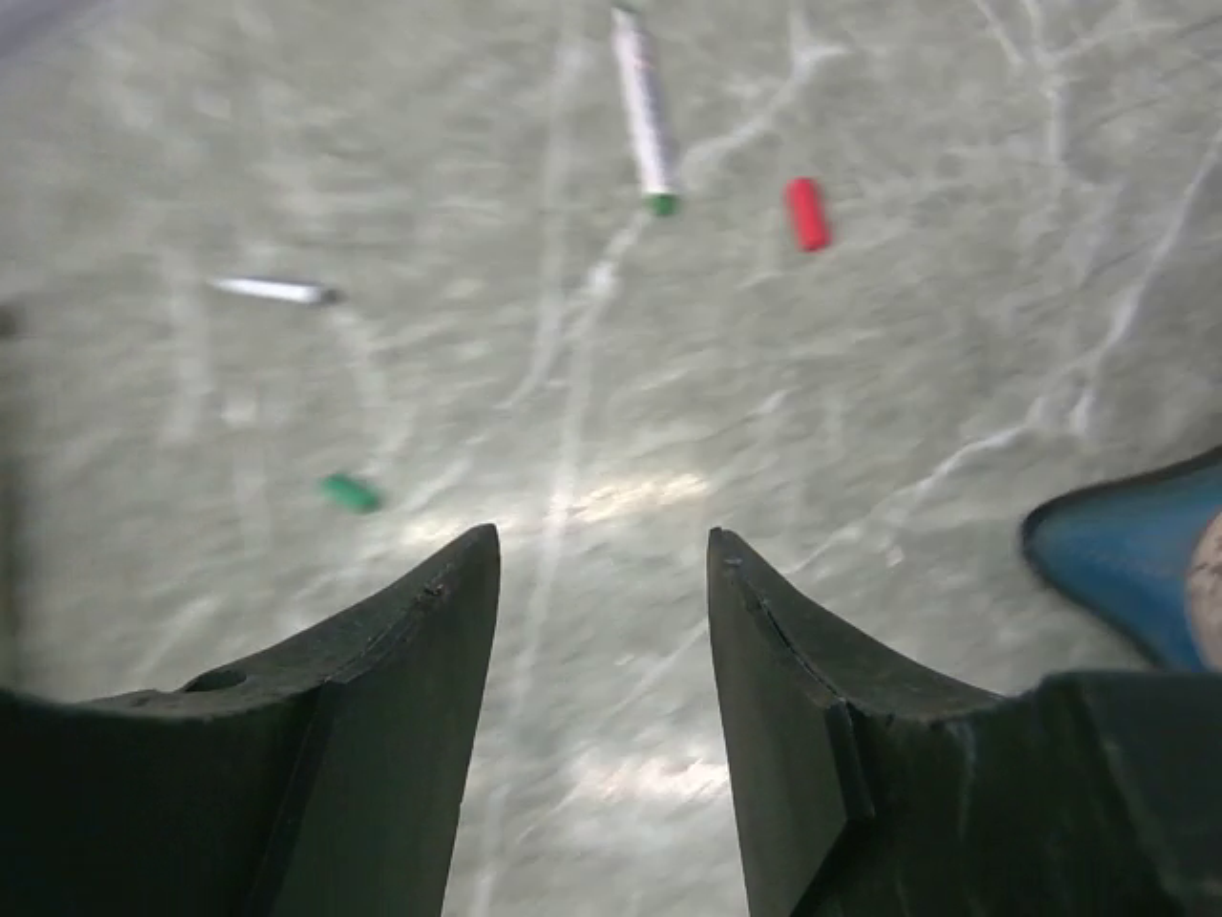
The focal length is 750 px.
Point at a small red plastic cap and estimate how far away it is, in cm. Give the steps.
Position in the image: (812, 230)
Edges: (797, 178), (817, 249)
Span in the image = √((817 − 797)² + (249 − 178)²) = 74 px
Real span ≈ 3.4 cm
Distance = focal length × real span ÷ span in the image = 750 × 3.4 ÷ 74 = 34.5 cm
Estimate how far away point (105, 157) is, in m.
0.489
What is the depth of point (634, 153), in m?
0.366
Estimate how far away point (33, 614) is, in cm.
48.1
